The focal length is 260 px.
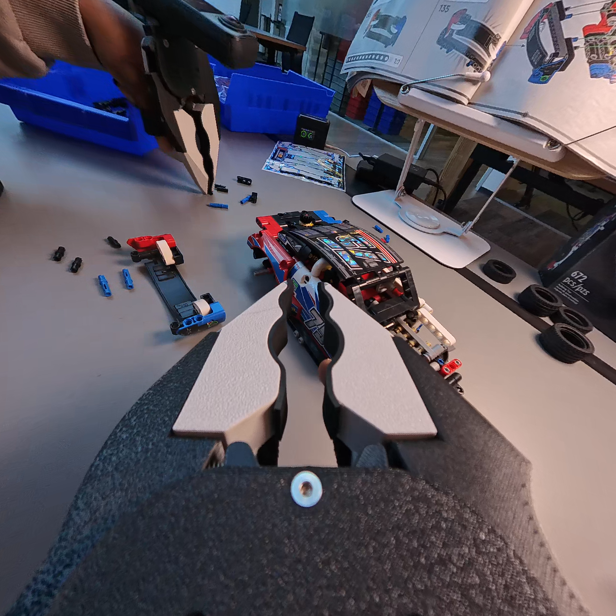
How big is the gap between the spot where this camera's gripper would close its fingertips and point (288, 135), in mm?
668

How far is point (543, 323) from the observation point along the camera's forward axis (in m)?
0.336

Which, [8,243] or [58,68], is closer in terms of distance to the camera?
[8,243]

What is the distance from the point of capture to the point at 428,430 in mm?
64

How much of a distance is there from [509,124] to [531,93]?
3.0 cm

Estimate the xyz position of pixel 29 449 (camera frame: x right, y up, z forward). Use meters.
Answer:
(-0.153, -0.078, 0.142)

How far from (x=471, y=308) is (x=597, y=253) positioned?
0.194 metres

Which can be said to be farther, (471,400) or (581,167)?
(581,167)

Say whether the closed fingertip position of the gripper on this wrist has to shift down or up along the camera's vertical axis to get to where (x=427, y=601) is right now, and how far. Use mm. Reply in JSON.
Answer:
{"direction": "down", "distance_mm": 57}

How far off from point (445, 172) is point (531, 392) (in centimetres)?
256.9

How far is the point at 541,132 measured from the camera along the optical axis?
0.945ft

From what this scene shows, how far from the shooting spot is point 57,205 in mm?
284

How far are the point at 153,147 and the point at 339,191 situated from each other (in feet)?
1.065

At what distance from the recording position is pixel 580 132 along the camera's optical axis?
26.9 centimetres

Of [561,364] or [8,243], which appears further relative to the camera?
[561,364]

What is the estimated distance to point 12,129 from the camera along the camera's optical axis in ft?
1.231

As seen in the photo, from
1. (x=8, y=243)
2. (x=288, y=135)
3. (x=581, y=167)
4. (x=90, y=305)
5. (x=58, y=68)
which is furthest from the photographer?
(x=288, y=135)

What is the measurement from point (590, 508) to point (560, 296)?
0.306 m

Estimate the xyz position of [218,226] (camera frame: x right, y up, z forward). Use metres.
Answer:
(-0.112, 0.103, 0.326)

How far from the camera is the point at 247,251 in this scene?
30.4 cm

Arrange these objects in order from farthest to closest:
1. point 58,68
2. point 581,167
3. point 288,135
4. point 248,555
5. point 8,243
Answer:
point 288,135 → point 58,68 → point 581,167 → point 8,243 → point 248,555

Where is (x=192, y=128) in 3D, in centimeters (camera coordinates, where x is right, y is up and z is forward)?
(-13.8, 21.5, 30.9)

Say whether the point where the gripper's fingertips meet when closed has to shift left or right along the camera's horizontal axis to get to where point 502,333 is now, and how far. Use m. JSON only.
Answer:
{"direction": "right", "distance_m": 0.230}

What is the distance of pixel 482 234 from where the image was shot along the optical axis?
7.645ft

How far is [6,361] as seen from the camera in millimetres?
170

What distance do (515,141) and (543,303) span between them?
0.658ft

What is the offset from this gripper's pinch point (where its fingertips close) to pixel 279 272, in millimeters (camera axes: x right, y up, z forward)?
(-26, 18, 80)
